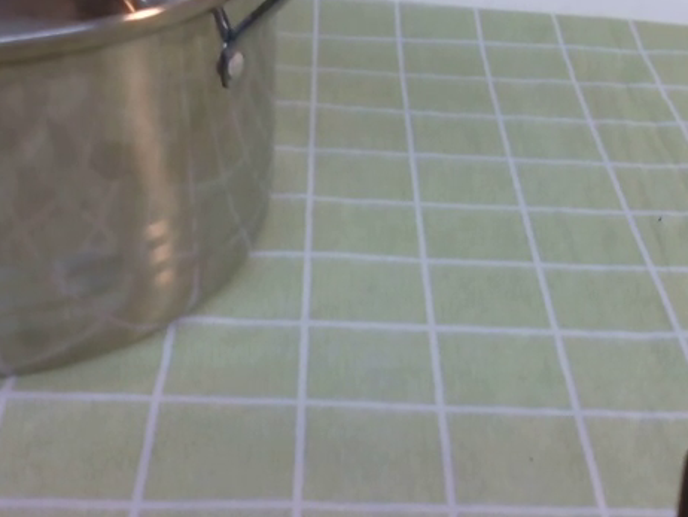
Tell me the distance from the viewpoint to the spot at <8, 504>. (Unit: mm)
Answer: 274
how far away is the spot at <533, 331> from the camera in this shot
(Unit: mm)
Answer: 345
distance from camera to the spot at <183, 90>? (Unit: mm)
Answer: 278
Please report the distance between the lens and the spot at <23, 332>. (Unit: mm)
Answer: 295
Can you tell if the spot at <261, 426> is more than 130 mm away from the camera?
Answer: Yes
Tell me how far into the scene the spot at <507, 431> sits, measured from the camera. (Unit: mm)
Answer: 309
